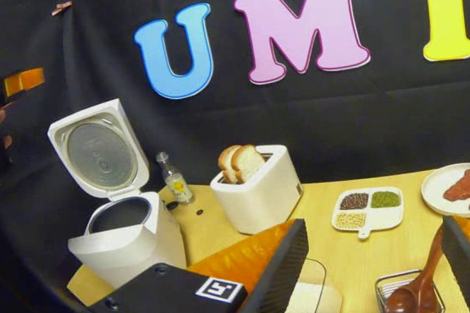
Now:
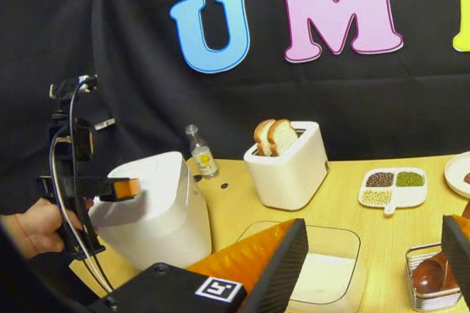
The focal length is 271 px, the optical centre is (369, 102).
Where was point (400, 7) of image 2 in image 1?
[364, 18]
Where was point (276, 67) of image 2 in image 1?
[241, 89]
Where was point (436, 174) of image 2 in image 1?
[413, 192]
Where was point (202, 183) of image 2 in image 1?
[178, 210]
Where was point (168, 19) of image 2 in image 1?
[133, 44]
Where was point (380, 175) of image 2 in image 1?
[354, 196]
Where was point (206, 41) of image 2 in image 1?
[170, 66]
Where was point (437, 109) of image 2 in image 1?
[411, 123]
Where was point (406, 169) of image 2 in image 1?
[382, 188]
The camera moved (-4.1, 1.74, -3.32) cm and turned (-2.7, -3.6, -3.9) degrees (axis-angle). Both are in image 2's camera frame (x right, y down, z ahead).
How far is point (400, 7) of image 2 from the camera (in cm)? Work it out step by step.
Same point in image 1: (364, 18)
Lens distortion: too large to triangulate
Depth ~ 73.6 cm
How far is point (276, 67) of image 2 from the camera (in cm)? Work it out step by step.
Same point in image 1: (241, 89)
Lens distortion: too large to triangulate
Depth ~ 80.1 cm
